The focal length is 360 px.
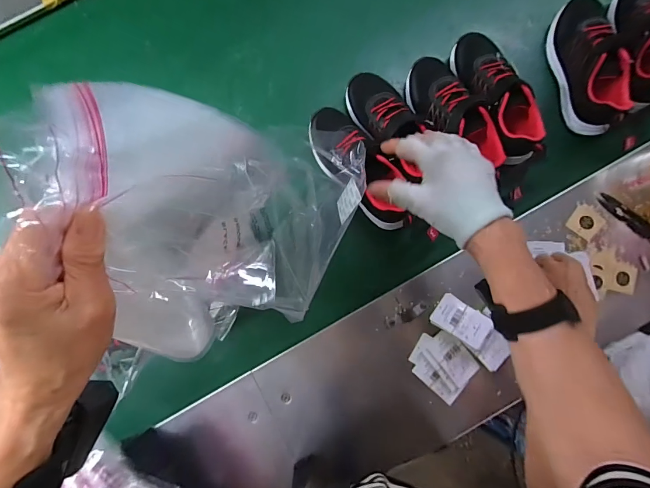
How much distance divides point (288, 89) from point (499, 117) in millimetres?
365

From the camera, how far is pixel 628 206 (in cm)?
60.1

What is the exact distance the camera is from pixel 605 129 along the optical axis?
591 mm

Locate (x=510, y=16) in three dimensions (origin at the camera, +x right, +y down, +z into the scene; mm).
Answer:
(336, -411, 628)

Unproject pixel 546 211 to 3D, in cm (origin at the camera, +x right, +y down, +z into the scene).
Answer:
(37.1, -5.5, 60.2)

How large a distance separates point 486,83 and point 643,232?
1.156ft

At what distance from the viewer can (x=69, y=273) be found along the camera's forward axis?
203 mm

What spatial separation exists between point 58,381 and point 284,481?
19.82 inches

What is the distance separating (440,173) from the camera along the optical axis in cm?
35.2

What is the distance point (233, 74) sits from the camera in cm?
65.5

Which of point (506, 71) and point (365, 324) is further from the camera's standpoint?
point (365, 324)

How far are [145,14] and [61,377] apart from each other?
0.712 m

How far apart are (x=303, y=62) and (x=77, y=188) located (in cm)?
55.7

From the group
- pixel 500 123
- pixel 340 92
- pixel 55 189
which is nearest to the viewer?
pixel 55 189

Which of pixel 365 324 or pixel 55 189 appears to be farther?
pixel 365 324

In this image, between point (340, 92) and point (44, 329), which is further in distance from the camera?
point (340, 92)

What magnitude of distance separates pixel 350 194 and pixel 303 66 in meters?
0.416

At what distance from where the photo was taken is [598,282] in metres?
0.594

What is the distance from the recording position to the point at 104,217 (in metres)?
0.216

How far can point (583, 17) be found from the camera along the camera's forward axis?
0.582 meters

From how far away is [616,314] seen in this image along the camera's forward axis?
0.625 meters

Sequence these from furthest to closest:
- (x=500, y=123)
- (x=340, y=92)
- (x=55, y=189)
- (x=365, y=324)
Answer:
(x=365, y=324) → (x=340, y=92) → (x=500, y=123) → (x=55, y=189)

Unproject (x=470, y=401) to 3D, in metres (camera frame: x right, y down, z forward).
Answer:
(0.255, 0.274, 0.653)
